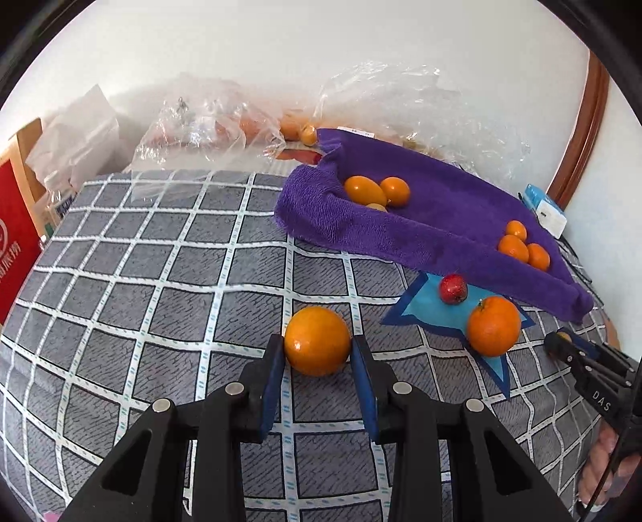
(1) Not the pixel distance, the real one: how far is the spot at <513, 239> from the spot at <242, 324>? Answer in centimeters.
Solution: In the real scene, the spot at <513, 239> and the spot at <242, 324> are separated by 27 centimeters, point to point.
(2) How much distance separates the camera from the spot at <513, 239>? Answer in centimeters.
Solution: The distance between the lens and the spot at <513, 239> is 20 centimeters.
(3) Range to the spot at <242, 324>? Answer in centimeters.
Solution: The distance from the camera to the spot at <242, 324> comes out to 13 centimeters.
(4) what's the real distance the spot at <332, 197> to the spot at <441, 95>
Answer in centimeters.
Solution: Measured in 3D, the distance from the spot at <332, 197> to the spot at <441, 95> is 39 centimeters.
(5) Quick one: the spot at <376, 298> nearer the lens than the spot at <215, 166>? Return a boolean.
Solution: True
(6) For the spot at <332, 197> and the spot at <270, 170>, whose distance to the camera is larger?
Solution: Between the spot at <332, 197> and the spot at <270, 170>, the object deeper in the scene is the spot at <270, 170>.
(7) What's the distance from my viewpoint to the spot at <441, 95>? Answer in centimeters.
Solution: Looking through the camera, the spot at <441, 95> is about 31 centimeters away.
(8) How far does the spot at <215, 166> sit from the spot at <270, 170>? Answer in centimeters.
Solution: Between the spot at <270, 170> and the spot at <215, 166>, the distance is 6 centimeters.
